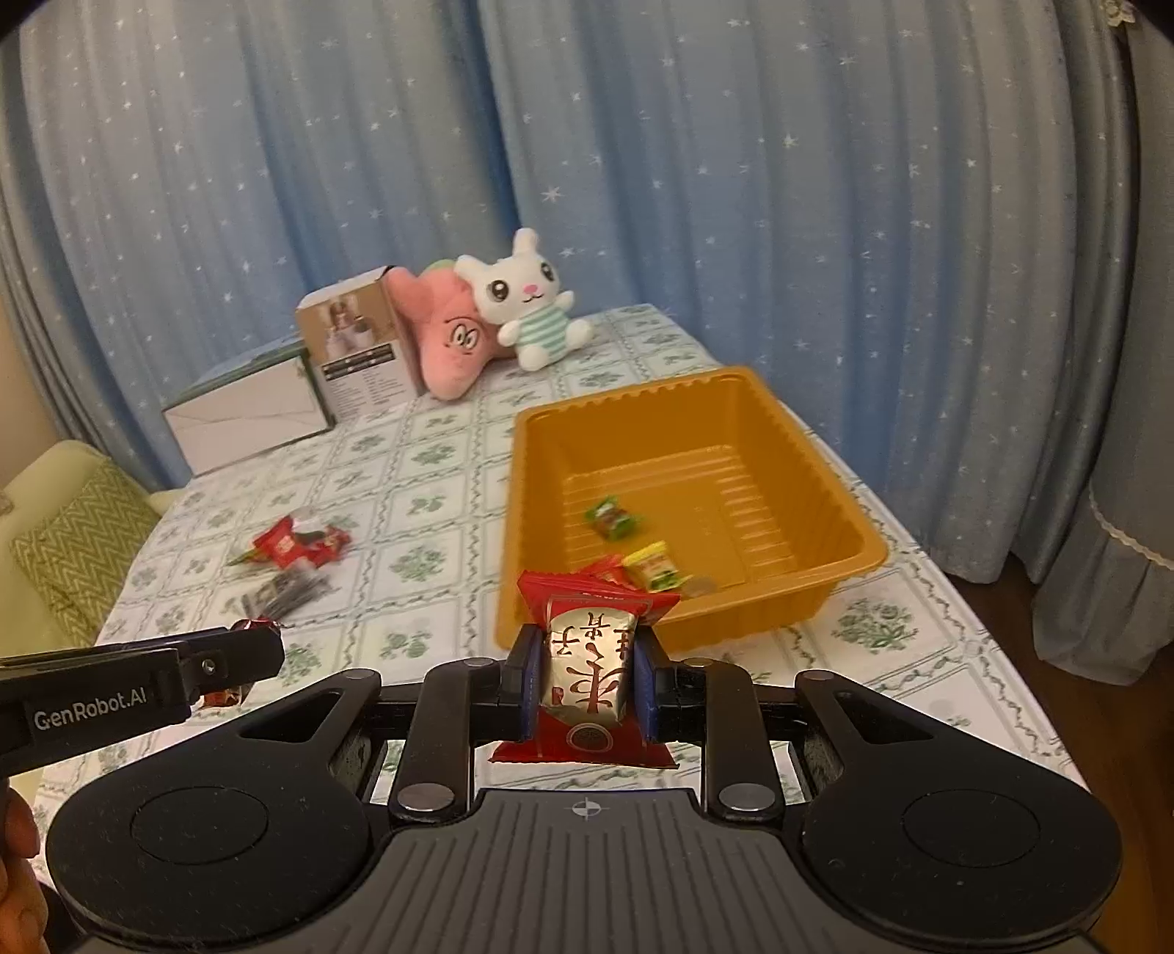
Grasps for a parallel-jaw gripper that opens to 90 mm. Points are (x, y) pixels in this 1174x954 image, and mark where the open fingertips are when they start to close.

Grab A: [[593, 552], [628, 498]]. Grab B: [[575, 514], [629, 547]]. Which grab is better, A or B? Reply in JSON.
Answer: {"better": "A", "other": "blocked"}

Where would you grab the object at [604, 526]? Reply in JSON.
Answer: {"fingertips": [[586, 541], [638, 509]]}

